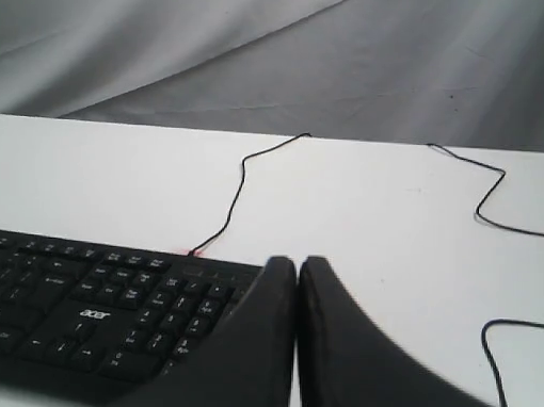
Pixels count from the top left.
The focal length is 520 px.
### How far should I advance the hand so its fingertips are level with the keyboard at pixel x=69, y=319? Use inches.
8.6 inches

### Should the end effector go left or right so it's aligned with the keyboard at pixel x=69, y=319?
left

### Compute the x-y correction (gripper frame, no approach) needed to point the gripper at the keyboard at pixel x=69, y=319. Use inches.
left 6.2 inches, then down 6.1 inches

